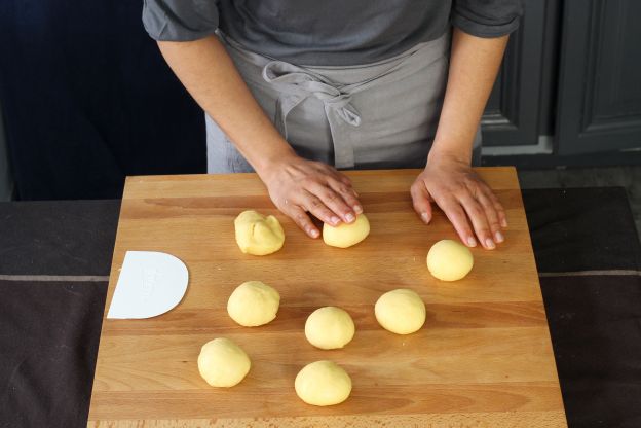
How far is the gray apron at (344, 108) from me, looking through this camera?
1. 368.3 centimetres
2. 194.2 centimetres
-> 2
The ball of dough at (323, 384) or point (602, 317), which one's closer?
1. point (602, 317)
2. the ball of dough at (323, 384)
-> 2
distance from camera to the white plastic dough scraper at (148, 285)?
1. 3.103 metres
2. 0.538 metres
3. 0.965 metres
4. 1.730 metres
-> 4
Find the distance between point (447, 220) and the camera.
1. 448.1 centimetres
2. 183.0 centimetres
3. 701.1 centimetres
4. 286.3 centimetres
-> 2
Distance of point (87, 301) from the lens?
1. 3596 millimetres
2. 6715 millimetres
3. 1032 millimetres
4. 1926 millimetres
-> 4
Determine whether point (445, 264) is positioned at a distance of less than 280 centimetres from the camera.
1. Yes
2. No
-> 1
